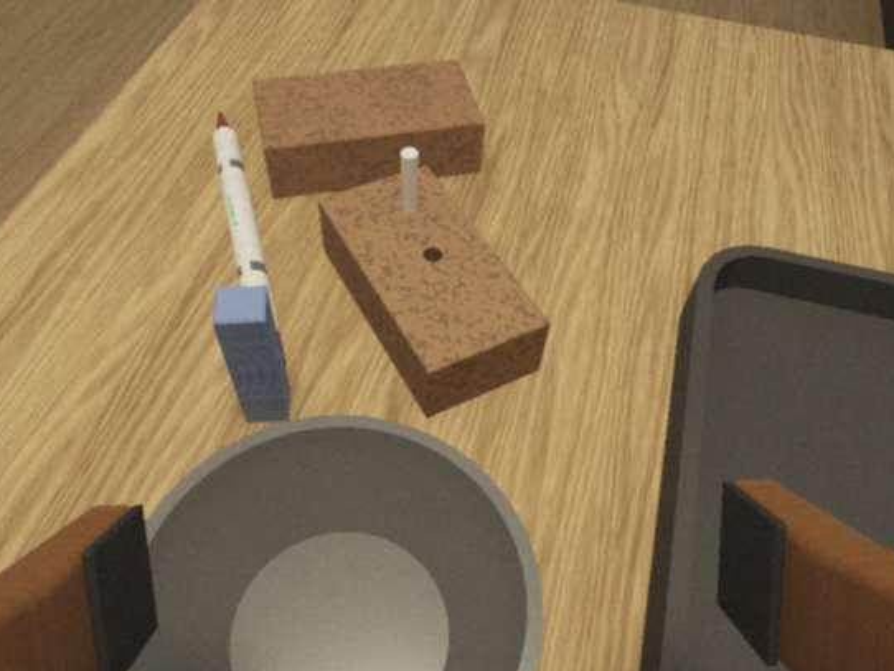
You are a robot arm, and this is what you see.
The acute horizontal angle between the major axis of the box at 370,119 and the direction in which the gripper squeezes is 11°.
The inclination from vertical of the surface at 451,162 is 0°.
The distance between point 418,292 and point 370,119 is 9.5 centimetres.
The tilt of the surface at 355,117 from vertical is 90°.
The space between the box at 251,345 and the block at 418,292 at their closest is 3.6 centimetres.
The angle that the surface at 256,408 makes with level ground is 90°.
